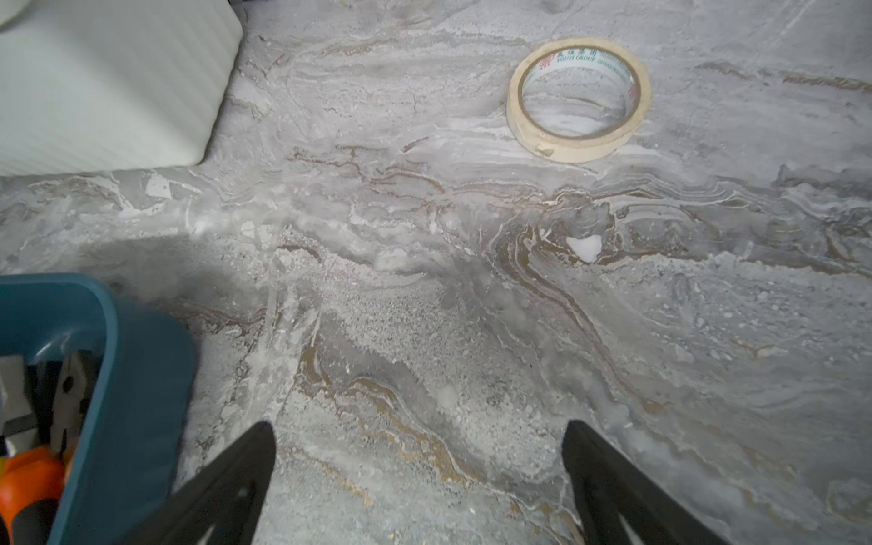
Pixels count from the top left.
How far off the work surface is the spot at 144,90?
~6.6 cm
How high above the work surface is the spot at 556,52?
~1.5 cm
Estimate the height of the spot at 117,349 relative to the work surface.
~6.3 cm
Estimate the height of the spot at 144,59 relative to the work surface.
~7.4 cm
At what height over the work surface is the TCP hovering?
~9.3 cm
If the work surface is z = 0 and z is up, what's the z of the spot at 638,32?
~0.0 cm
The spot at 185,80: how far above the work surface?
~4.4 cm
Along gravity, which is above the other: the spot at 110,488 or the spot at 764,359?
The spot at 110,488
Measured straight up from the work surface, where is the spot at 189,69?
~4.4 cm
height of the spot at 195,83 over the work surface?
~3.6 cm
